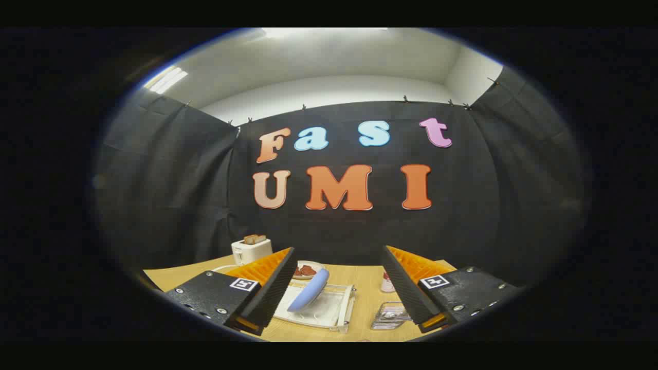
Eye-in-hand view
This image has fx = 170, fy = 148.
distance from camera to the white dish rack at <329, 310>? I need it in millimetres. 374 millimetres.
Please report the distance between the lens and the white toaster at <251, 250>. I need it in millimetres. 594 millimetres.
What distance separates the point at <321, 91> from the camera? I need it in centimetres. 111.9 centimetres.
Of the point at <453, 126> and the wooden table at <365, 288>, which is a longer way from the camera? The point at <453, 126>.
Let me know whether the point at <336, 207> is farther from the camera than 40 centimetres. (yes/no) Yes.
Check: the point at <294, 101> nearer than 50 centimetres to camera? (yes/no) No.
